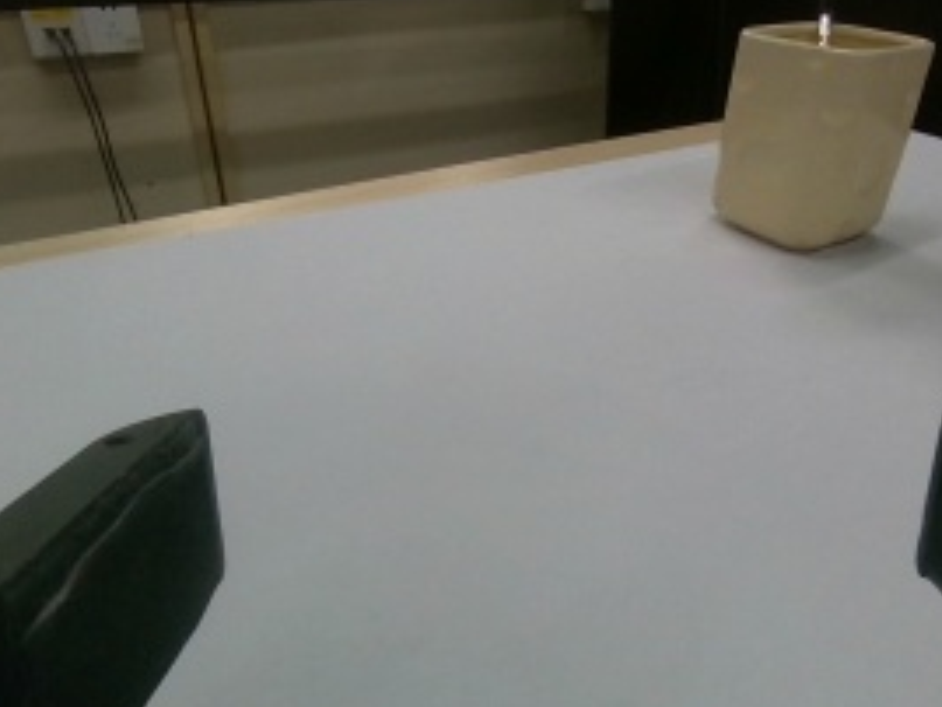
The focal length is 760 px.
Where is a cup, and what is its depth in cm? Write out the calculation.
Position in the image: (821, 103)
Opposite edges: (728, 117), (903, 152)
Size in the image = √((903 − 728)² + (152 − 117)²) = 178 px
Actual size ≈ 9.7 cm
Depth = focal length × actual size ÷ size in the image = 760 × 9.7 ÷ 178 = 41.4 cm
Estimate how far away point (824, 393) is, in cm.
31.5
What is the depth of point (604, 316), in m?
0.366
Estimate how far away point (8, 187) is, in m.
1.292
